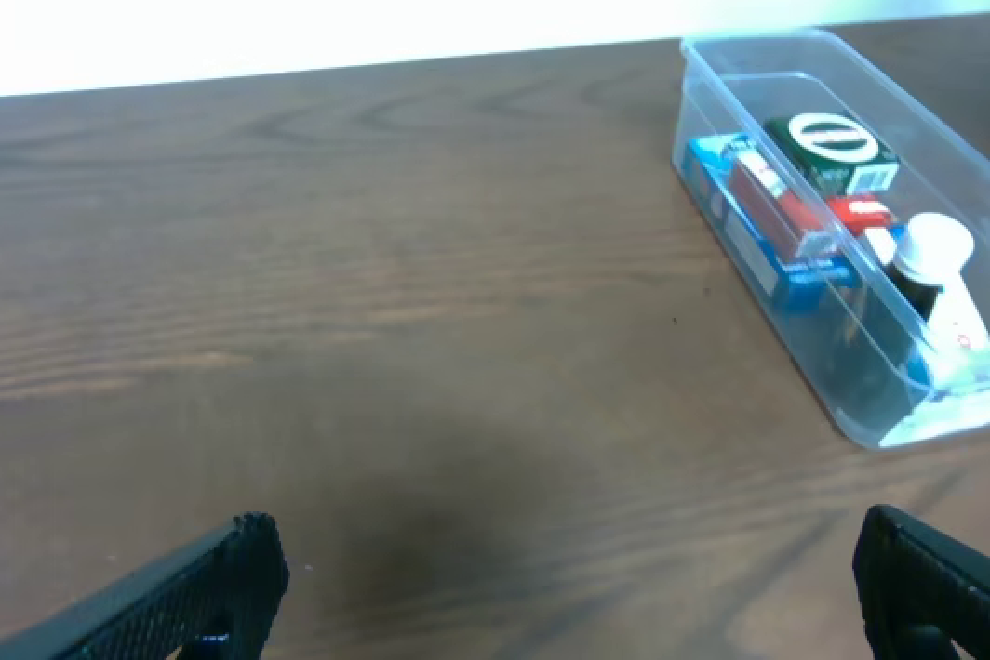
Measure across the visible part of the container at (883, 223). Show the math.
True span ≈ 16.9 cm
Edges: (783, 343), (959, 135)
Span in the image = √((959 − 783)² + (343 − 135)²) = 272 px
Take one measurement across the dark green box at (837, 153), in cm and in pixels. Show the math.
True span ≈ 7.0 cm
Edges: (798, 114), (876, 192)
Span in the image = √((876 − 798)² + (192 − 114)²) = 110 px
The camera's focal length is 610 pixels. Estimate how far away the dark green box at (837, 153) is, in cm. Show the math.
Depth = focal length × true span / span in the image = 610 × 7.0 / 110 = 38.8 cm
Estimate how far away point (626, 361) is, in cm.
37.0
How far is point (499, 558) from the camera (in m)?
0.29
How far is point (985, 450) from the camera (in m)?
0.34
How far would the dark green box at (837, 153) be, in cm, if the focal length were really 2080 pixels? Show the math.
Depth = focal length × true span / span in the image = 2080 × 7.0 / 110 = 132.4 cm
